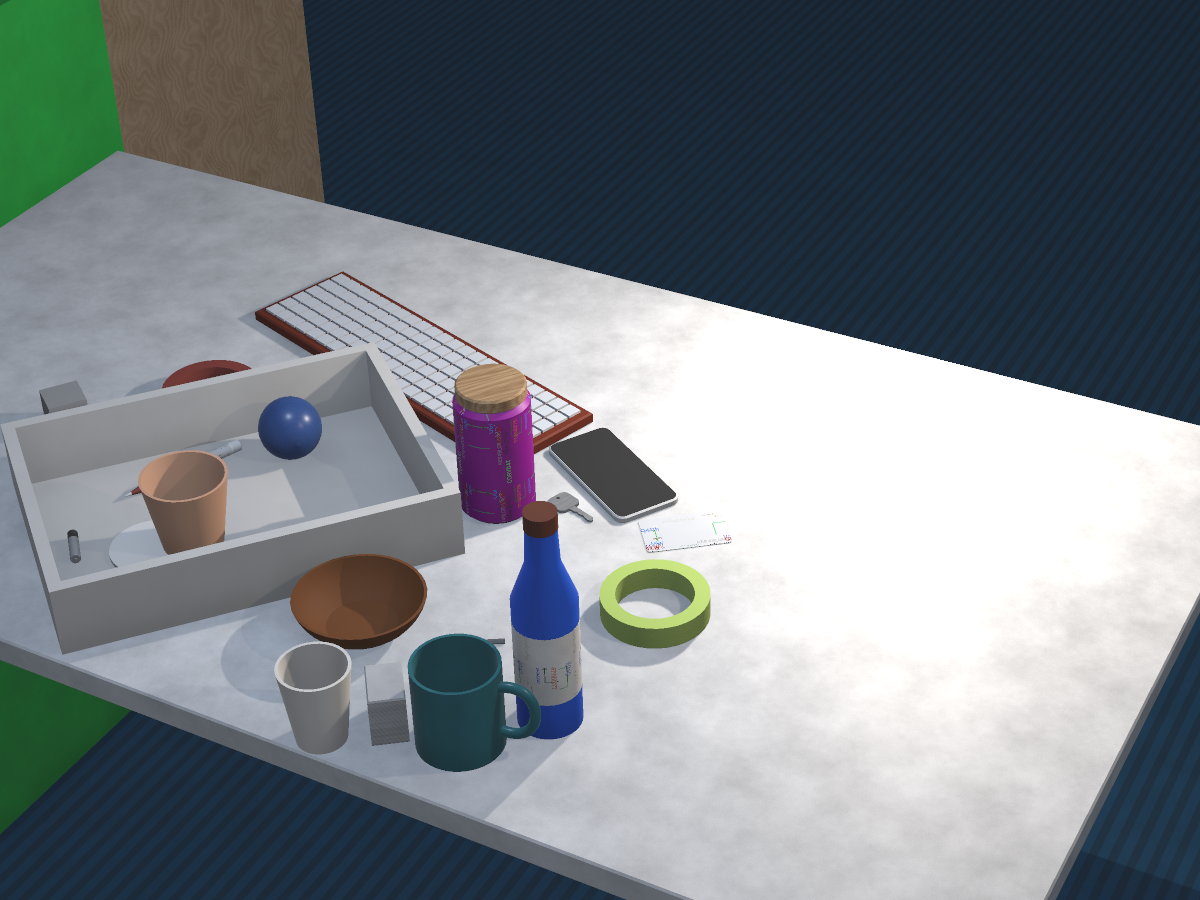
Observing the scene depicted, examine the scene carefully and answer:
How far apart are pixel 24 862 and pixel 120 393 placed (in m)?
0.91

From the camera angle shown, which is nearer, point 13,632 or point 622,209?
point 13,632

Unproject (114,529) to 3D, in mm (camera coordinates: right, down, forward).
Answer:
(-492, 81, 2236)

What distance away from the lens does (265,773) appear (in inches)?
125.15

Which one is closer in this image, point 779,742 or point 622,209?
point 779,742

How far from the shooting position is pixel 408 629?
82.61 inches

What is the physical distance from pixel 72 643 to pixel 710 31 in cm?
345.2

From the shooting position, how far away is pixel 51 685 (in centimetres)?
310.7

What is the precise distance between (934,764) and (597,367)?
715mm

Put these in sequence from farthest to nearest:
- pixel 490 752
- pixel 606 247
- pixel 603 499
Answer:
1. pixel 606 247
2. pixel 603 499
3. pixel 490 752

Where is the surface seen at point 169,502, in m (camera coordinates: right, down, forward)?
(-0.415, 0.051, 2.128)

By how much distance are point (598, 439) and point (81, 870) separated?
3.787 ft

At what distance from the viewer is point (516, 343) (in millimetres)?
2512

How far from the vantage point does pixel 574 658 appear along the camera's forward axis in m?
1.93

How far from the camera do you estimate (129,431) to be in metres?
2.31

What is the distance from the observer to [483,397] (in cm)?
215.1

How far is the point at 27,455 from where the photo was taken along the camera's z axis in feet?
7.50

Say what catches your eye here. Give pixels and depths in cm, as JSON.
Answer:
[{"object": "ball", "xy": [290, 428], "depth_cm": 228.6}, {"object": "mug", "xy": [465, 716], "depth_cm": 190.0}]
